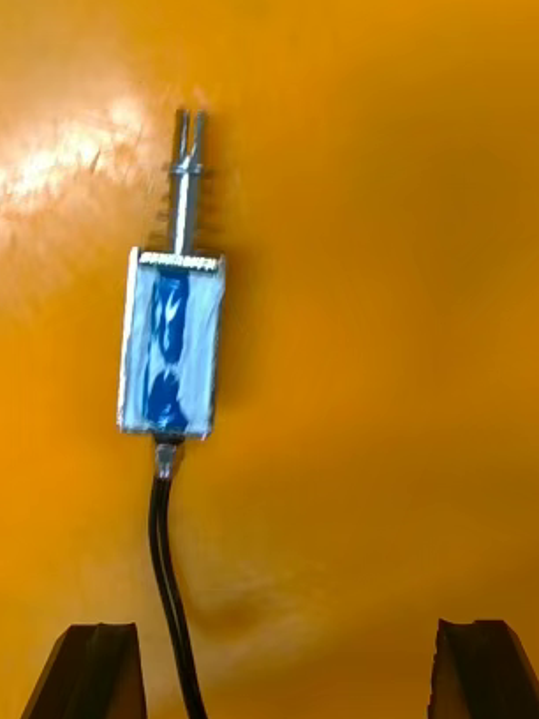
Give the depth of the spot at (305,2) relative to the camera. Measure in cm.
Its depth is about 11.2 centimeters.
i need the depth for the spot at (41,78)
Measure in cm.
I'd estimate 11.3 centimeters.
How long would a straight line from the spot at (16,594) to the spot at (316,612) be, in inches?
Straight line: 2.3 inches.
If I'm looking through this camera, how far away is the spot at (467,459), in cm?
About 13.6 centimeters.
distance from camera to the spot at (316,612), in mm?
About 143 millimeters from the camera.
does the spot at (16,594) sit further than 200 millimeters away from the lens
nope
